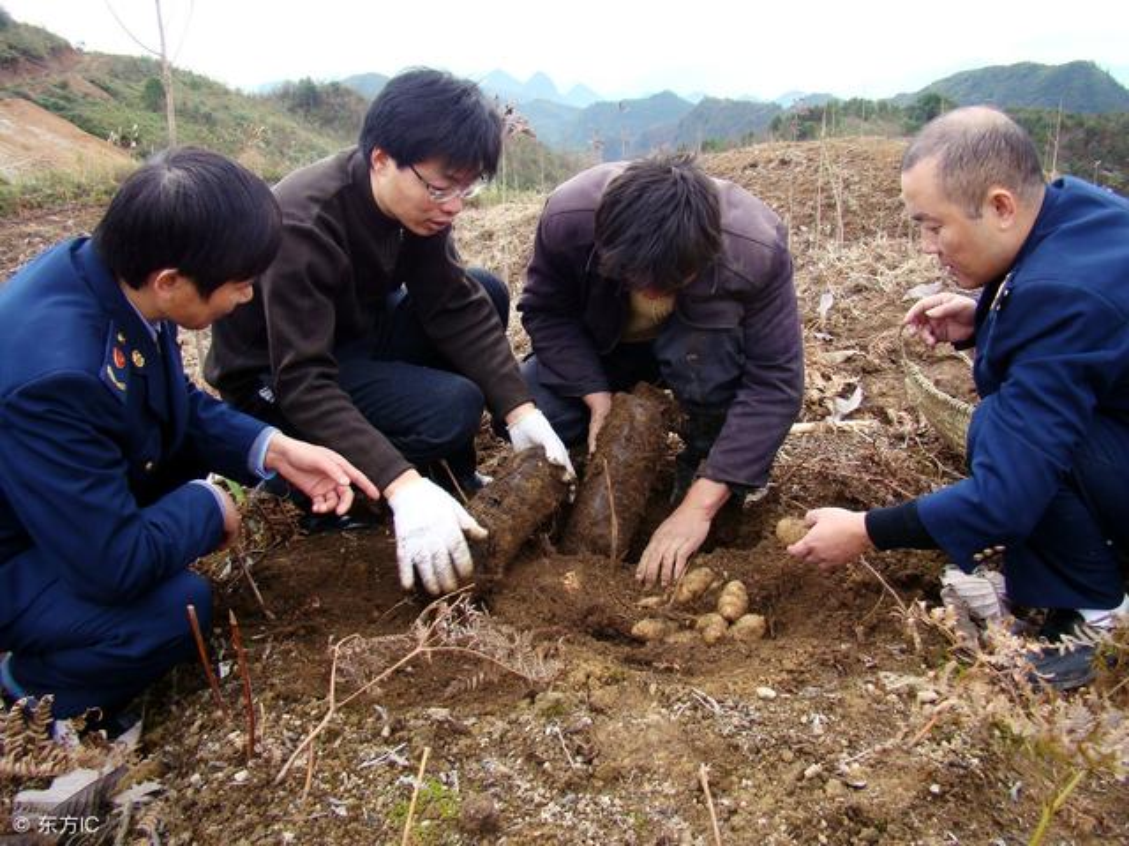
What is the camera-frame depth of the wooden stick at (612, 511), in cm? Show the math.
Edges: (607, 461), (613, 562)
Actual span across the view ≈ 29.5 cm
Span in the image = √((613 - 607)² + (562 - 461)²) = 101 px
Focal length ≈ 830 px
Depth = focal length · actual span / span in the image = 830 · 29.5 / 101 = 242.4 cm
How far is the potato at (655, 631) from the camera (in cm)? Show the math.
Edges: (630, 629), (674, 629)
Actual span across the view ≈ 11.0 cm
Span in the image = 674 - 630 = 44 px
Depth = focal length · actual span / span in the image = 830 · 11.0 / 44 = 207.5 cm
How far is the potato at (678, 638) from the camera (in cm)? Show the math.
Edges: (663, 639), (699, 638)
Actual span across the view ≈ 9.0 cm
Span in the image = √((699 - 663)² + (639 - 638)²) = 36 px
Depth = focal length · actual span / span in the image = 830 · 9.0 / 36 = 207.5 cm
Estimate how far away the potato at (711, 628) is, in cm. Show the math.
Edges: (695, 628), (728, 628)
Actual span across the view ≈ 8.4 cm
Span in the image = 728 - 695 = 33 px
Depth = focal length · actual span / span in the image = 830 · 8.4 / 33 = 211.3 cm
